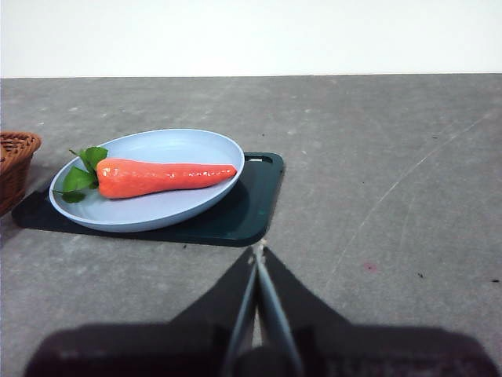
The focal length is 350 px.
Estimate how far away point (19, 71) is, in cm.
85.8
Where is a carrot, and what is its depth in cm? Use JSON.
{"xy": [124, 178], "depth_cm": 35.1}
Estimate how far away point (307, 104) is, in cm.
59.7
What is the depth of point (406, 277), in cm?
27.3
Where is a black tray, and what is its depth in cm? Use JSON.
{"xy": [236, 221], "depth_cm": 33.3}
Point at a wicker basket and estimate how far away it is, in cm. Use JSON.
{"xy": [20, 145], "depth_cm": 39.6}
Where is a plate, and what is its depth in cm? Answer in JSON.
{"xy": [95, 214], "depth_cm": 35.4}
